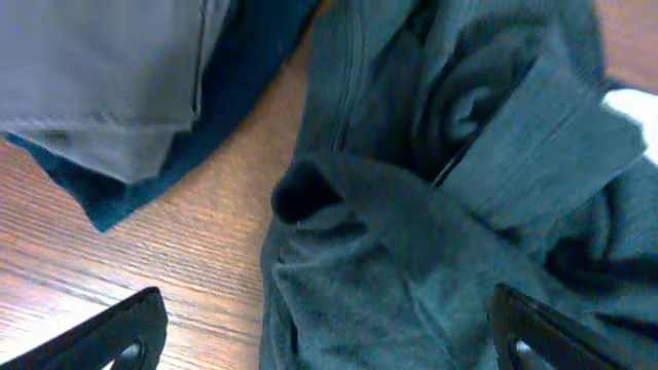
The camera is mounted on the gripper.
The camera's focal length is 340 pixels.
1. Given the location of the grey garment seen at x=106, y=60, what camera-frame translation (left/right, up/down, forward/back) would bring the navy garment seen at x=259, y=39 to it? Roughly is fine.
Left 3 centimeters, then down 4 centimeters, then back 7 centimeters
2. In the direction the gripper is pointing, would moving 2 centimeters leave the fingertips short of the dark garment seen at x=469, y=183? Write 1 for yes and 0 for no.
1
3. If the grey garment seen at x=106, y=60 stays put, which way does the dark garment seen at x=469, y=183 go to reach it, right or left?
Left
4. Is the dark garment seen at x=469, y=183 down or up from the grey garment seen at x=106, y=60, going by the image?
Down
